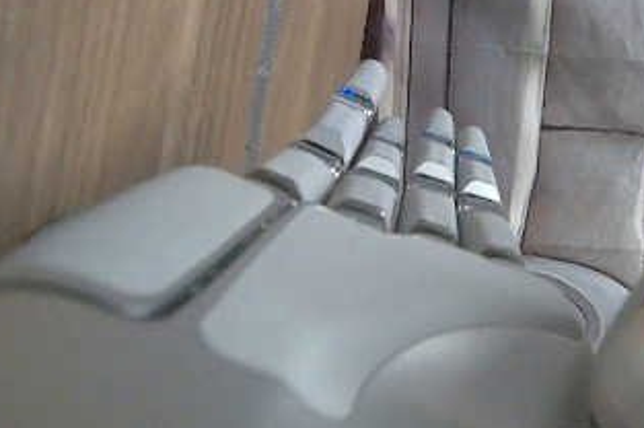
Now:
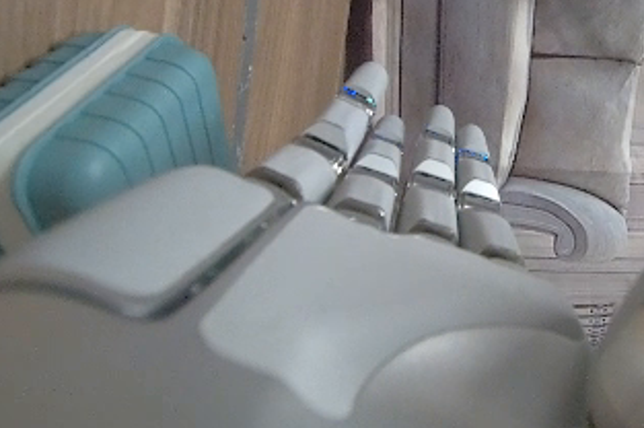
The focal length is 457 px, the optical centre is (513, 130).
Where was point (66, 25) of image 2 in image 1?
[42, 197]
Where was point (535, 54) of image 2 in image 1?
[546, 126]
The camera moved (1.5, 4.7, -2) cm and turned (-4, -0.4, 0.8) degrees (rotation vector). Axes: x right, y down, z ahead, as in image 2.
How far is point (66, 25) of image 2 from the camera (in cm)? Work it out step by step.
In image 1: (42, 197)
Lens distortion: small, but non-square pixels can throw off triangulation
Depth ≈ 16.7 cm
